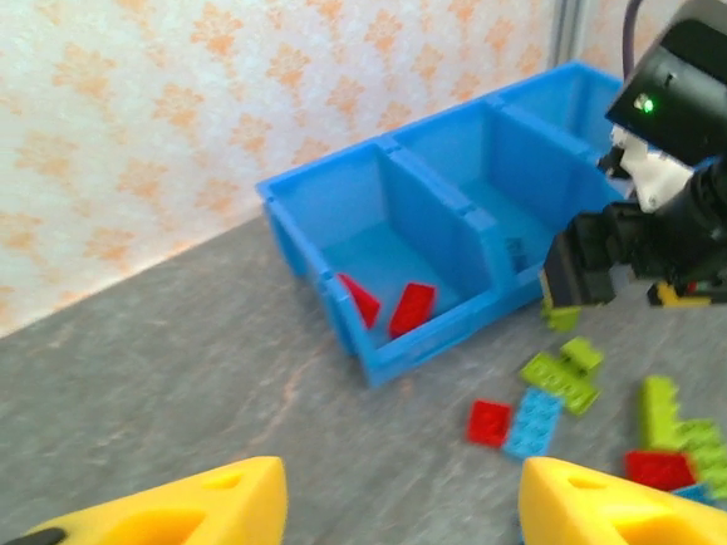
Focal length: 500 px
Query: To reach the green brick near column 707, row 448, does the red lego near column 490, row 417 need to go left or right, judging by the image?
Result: right
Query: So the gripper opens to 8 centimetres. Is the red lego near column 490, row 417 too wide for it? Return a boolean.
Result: false
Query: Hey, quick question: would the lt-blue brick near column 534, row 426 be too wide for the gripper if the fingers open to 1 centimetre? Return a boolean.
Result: true
